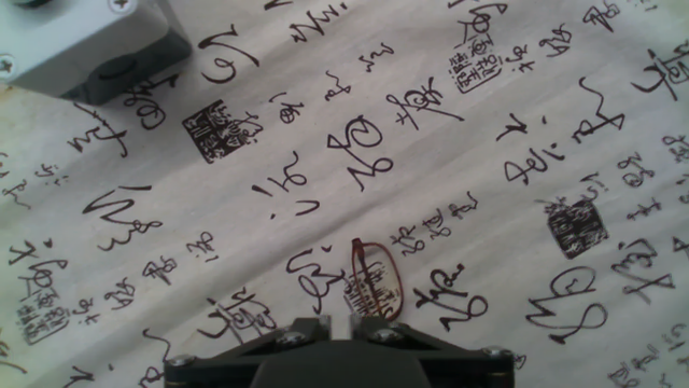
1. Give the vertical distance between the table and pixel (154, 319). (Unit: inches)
0.0 inches
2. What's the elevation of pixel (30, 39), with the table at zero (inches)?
3.2 inches
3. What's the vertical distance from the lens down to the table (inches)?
11.8 inches
